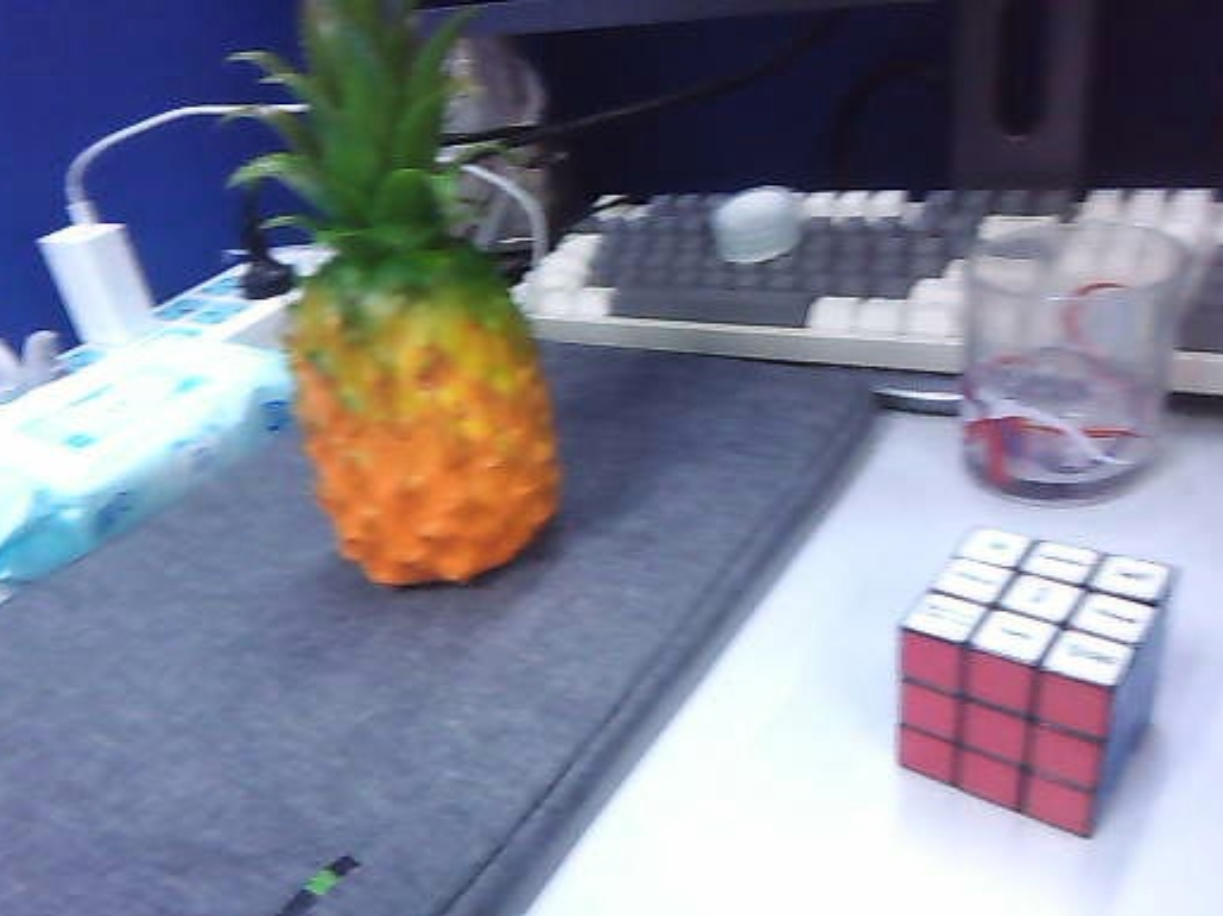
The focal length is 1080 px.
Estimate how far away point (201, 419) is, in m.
0.548
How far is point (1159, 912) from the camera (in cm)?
28.1
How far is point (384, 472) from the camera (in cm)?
38.6
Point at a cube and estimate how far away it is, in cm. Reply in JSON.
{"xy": [1033, 641], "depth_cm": 28.9}
